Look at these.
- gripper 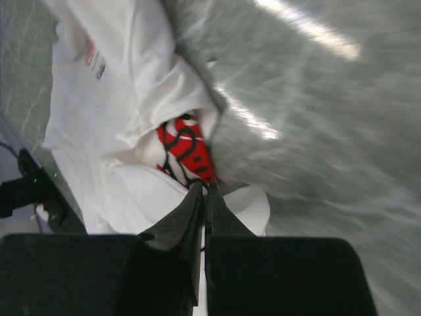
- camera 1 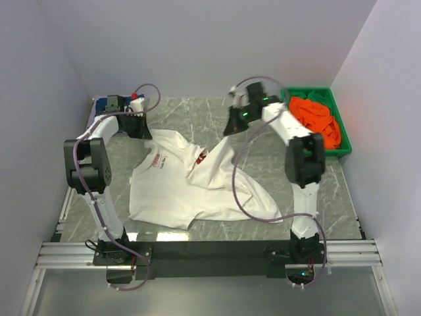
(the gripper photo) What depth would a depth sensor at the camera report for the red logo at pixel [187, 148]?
about 28.1 centimetres
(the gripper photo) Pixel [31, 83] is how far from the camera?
about 50.4 centimetres
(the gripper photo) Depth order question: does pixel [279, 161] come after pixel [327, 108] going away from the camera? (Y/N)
Y
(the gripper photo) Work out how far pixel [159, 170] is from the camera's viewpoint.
about 32.1 centimetres
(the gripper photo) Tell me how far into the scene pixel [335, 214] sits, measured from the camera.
about 22.4 centimetres
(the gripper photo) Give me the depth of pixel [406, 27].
about 16.8 centimetres
